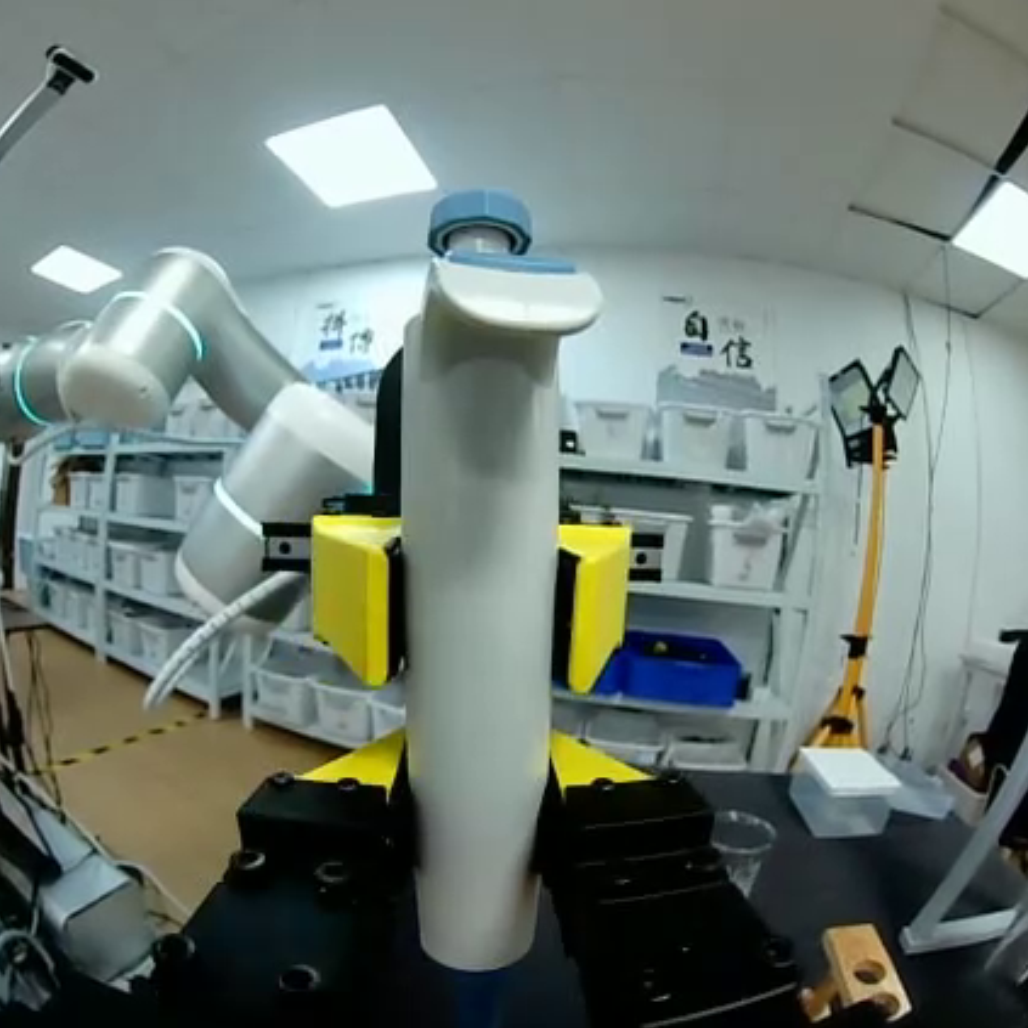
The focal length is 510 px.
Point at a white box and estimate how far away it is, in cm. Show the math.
Position in the image: (611, 428)
Edges: (579, 430), (645, 430)
Span in pixels = 645 - 579 = 66 px
Actual span: about 25.1 cm
Distance = focal length * actual span / span in pixels = 510 * 25.1 / 66 = 194.0 cm
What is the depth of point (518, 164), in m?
1.751
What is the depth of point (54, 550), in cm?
292.1
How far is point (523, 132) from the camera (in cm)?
153.2
